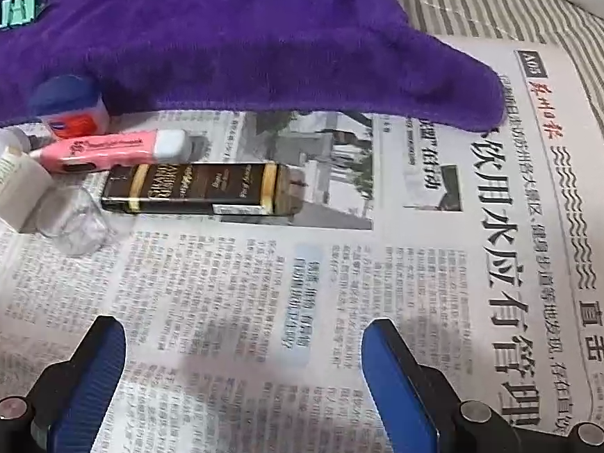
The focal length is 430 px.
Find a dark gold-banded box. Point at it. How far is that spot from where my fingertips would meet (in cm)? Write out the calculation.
Where the fingertips would meet: pixel (247, 332), depth ≈ 12.9 cm
Dark gold-banded box: pixel (201, 187), depth ≈ 17.0 cm
Forward = object depth − fingertip depth = 17.0 − 12.9 = 4.1 cm
Right of the fingertips ≈ -1.8 cm
Down from the fingertips ≈ -4.7 cm
Straight-line distance = √(forward² + right² + down²) = √(4.1² + (-1.8)² + (-4.7)²) = 6.5 cm
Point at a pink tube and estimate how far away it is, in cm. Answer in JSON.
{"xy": [118, 150], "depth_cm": 18.8}
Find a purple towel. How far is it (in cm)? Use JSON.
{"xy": [181, 48], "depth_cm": 17.9}
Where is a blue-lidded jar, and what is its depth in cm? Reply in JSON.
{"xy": [67, 103], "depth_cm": 18.7}
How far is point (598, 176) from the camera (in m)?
0.14
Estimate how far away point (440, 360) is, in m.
0.12
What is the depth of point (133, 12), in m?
0.27
